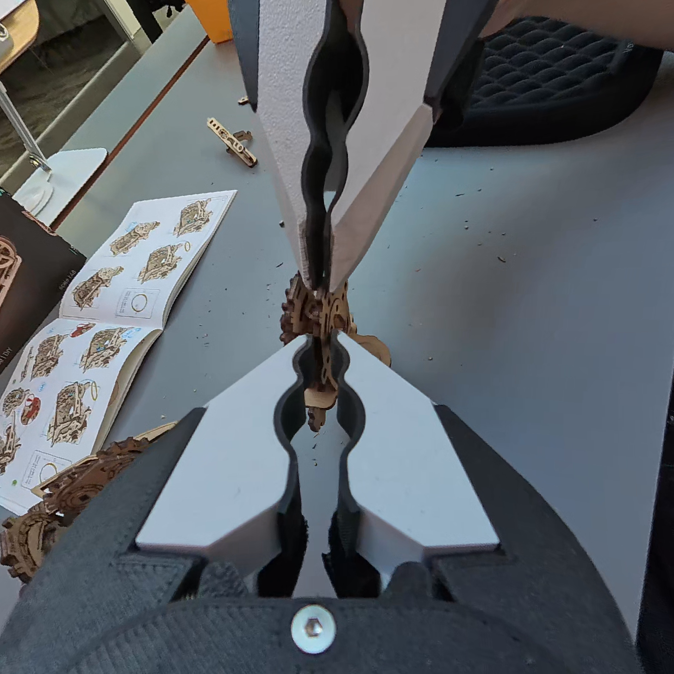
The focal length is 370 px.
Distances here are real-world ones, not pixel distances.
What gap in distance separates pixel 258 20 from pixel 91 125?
0.624 m

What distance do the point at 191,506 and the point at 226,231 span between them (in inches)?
11.66

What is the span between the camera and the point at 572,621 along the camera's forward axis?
0.169 ft

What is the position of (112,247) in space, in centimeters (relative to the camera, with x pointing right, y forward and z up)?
(-22.4, 37.5, 8.7)

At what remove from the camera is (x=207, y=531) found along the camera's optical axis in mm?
63

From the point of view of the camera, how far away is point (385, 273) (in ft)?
0.802

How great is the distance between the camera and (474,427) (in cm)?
17.6

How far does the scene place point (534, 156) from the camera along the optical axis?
0.834 feet

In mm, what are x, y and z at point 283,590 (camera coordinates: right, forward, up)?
(-25, 162, -119)

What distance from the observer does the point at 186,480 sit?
7.3cm

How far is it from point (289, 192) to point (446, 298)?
0.119m

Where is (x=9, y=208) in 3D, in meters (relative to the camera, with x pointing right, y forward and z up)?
(-0.278, 0.320, 0.107)

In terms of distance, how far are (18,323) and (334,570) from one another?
0.365 m

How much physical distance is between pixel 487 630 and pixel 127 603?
0.052 m

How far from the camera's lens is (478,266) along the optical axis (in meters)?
0.223

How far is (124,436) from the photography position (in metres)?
0.245

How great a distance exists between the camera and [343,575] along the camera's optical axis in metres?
0.159
